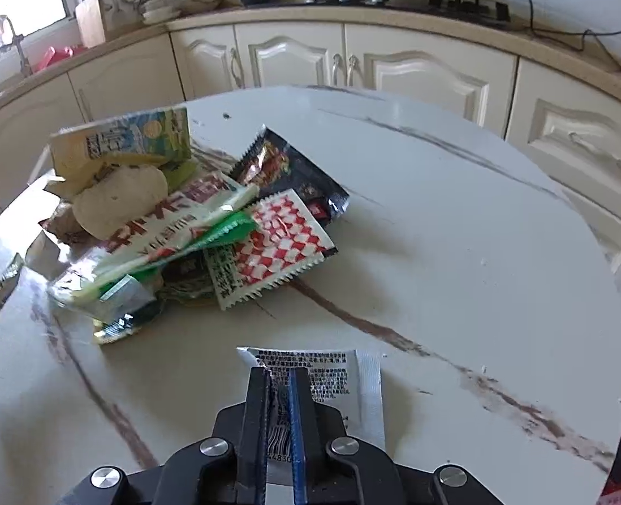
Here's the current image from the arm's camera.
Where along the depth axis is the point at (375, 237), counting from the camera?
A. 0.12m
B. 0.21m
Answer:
B
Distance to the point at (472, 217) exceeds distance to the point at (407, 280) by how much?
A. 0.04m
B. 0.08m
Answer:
A
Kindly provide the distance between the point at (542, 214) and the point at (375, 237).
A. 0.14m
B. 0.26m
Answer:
A
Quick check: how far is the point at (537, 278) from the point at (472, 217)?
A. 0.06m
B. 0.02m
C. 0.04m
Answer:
A
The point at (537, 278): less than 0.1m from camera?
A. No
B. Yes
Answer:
A
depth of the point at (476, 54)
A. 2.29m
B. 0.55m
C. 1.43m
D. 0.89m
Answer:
B
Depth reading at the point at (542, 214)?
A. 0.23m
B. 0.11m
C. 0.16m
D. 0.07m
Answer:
A
